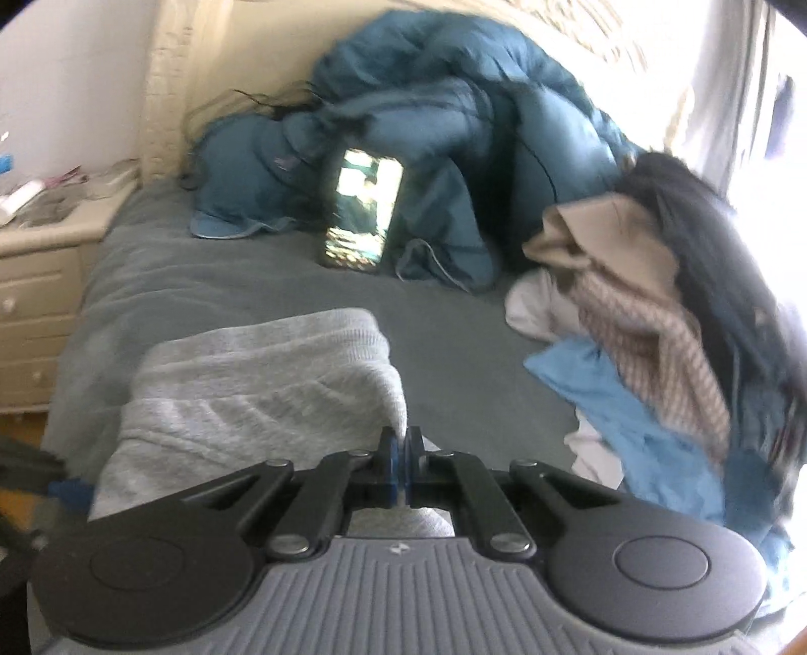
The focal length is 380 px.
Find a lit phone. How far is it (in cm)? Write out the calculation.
Position in the image: (363, 212)
Edge pixels: (333, 205), (391, 219)
Size in the image = √((391 − 333)² + (219 − 205)²) = 60 px
Real size ≈ 7.6 cm
Depth = focal length × real size / size in the image = 380 × 7.6 / 60 = 48.1 cm
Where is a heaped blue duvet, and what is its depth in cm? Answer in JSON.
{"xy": [444, 126], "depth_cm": 44.3}
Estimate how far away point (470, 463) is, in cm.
9.1
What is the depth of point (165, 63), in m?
0.485
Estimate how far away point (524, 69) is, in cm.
61.3
